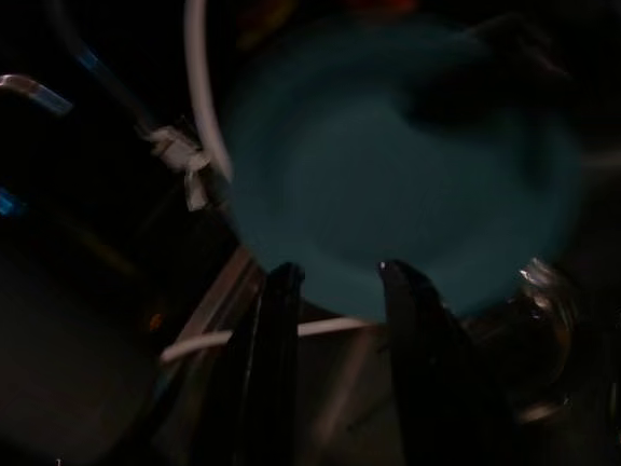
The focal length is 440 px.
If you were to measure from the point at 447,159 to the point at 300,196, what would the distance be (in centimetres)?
9.8

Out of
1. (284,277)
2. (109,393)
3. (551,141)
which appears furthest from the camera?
(109,393)

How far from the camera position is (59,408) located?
0.317m

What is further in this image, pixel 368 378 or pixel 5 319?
pixel 368 378

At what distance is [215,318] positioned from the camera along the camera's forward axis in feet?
1.414

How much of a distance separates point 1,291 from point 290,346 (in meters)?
0.306

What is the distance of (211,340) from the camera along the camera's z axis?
1.357ft

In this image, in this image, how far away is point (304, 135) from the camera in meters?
0.276

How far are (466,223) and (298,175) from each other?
0.368ft

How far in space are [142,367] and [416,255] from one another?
24.8cm

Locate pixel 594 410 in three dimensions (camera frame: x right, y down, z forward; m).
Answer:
(0.228, 0.142, 0.353)

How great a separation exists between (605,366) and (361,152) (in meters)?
0.280

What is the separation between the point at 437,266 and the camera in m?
0.275

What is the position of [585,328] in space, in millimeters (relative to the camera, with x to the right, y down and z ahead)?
(235, 81, 373)

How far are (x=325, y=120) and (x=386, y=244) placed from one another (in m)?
0.090

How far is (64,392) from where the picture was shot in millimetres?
319

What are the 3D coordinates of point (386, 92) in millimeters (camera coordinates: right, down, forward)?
(45, -82, 256)

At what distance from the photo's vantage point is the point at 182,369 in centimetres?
40.2

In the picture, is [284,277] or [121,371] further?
[121,371]

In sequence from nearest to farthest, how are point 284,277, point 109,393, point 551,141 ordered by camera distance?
point 284,277, point 551,141, point 109,393

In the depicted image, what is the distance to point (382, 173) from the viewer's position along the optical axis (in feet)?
0.906

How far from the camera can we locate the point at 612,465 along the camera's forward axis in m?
0.320

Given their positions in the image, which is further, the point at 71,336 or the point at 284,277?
the point at 71,336
